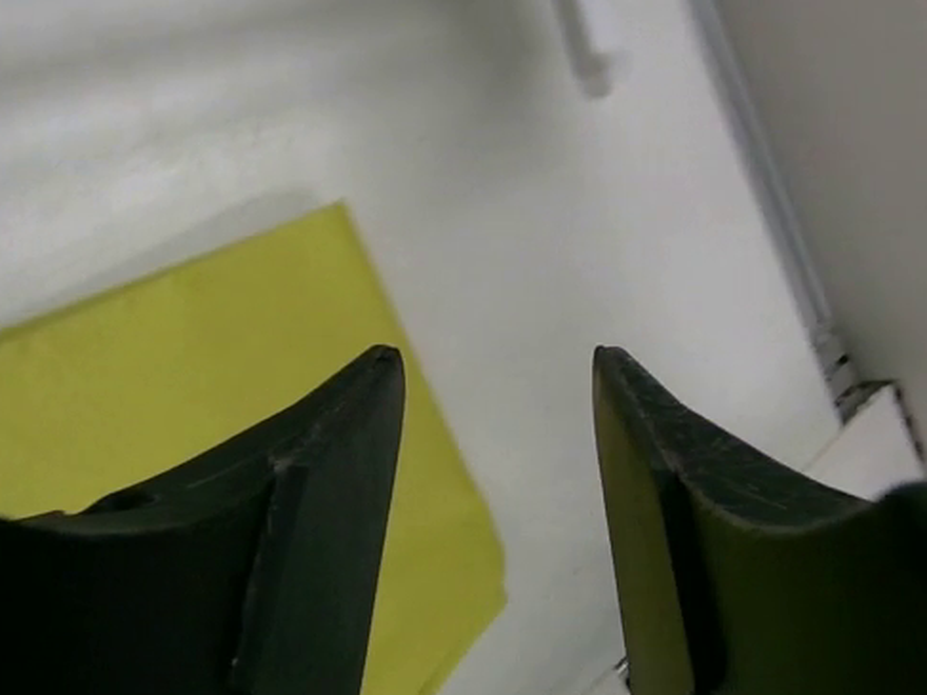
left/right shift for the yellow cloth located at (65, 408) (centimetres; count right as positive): -20
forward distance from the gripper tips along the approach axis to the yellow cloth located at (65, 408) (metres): 0.08
